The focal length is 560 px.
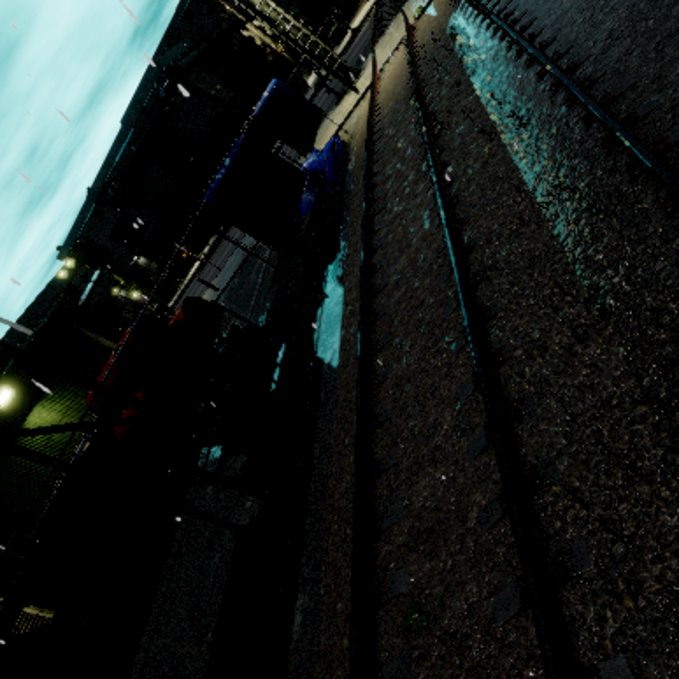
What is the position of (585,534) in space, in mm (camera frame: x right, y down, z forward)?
(1712, 1350, 3735)

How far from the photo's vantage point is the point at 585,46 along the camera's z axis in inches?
286

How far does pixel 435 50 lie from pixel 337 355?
9.94 metres

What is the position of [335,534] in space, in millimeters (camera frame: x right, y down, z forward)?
(0, 2356, 6972)

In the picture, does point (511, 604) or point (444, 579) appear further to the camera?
point (444, 579)

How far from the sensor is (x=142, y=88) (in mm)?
46595

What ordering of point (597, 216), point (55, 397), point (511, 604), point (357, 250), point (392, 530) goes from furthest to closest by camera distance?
point (55, 397)
point (357, 250)
point (392, 530)
point (597, 216)
point (511, 604)

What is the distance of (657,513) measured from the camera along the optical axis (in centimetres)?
341

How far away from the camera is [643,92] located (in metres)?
5.58

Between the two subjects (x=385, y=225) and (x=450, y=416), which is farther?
(x=385, y=225)

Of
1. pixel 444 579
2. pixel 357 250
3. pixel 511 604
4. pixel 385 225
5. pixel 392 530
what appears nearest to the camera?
pixel 511 604

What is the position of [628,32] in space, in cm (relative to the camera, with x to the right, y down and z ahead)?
(360, -383, 643)

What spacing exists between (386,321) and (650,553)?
18.6 feet

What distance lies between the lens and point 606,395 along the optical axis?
4231 mm

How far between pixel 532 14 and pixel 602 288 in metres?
7.40

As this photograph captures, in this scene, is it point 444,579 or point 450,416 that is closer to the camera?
point 444,579

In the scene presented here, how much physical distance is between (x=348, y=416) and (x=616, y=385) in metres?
4.59

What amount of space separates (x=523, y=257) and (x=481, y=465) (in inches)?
99.7

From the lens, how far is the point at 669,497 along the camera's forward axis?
3.40 metres

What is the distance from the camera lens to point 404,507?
230 inches

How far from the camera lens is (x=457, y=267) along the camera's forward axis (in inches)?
272

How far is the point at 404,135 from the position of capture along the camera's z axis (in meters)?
13.2

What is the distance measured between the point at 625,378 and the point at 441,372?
2539mm
